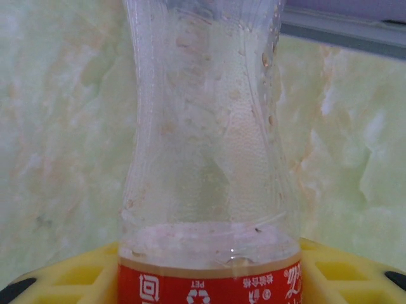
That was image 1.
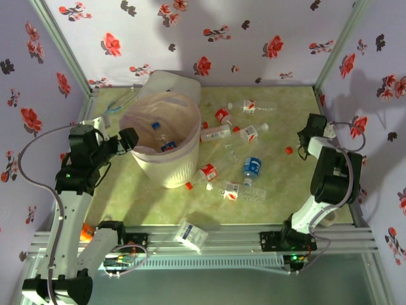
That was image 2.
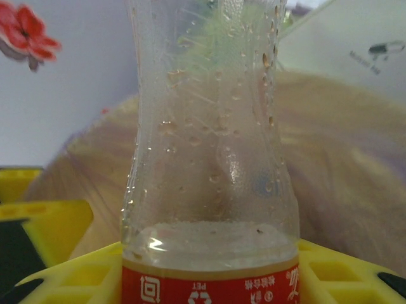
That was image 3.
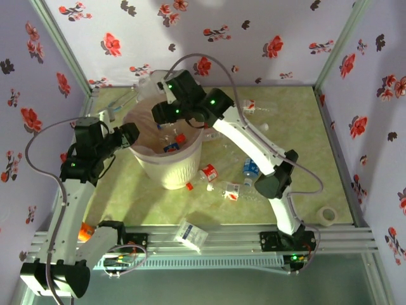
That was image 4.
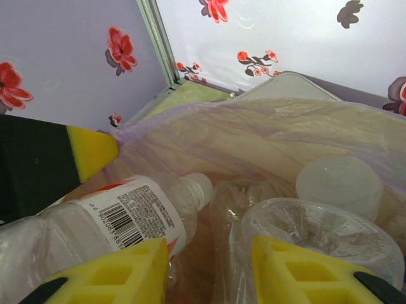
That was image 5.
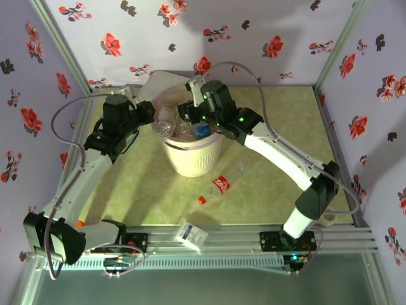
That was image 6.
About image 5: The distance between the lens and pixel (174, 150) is 7 inches.
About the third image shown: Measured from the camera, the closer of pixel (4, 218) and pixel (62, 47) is pixel (4, 218).
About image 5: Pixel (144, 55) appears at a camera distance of 27 inches.
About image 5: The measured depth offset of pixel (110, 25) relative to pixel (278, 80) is 3 inches.
